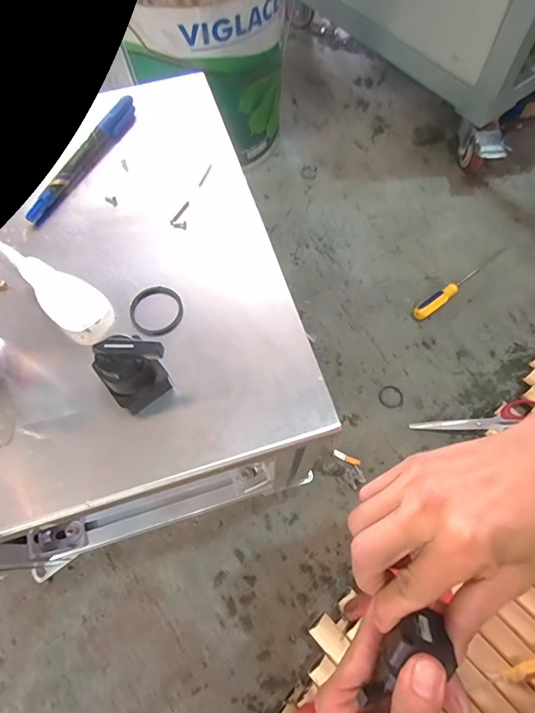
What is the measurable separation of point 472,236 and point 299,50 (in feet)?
2.06

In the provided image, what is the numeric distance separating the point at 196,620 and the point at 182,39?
769 mm

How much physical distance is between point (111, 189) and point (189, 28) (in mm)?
407

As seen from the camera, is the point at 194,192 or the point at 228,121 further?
the point at 228,121

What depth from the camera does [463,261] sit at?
0.73m

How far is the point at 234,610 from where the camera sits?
516 millimetres

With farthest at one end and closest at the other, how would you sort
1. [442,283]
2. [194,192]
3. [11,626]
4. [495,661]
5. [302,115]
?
[302,115] > [442,283] > [11,626] > [495,661] > [194,192]

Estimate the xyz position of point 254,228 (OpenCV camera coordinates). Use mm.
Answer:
(-10, -96, 314)

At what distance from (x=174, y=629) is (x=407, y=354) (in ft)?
1.62

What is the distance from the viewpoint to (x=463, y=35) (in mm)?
641

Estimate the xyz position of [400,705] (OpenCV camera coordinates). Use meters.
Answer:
(0.069, 0.181, 0.217)

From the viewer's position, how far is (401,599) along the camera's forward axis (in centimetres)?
22.5

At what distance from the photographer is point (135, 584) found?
53.0 cm

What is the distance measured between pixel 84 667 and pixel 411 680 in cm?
45.1

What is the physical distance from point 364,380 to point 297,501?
0.675 feet

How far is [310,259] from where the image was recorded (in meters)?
0.73

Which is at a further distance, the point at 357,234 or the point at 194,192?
the point at 357,234

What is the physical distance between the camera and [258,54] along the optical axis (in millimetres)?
640

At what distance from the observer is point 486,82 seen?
670 mm

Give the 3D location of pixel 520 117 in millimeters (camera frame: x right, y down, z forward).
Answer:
(516, -488, 853)

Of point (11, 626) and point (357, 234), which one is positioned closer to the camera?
point (11, 626)

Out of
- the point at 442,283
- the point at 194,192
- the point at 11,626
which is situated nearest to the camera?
the point at 194,192

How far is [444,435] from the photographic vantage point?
0.60 metres
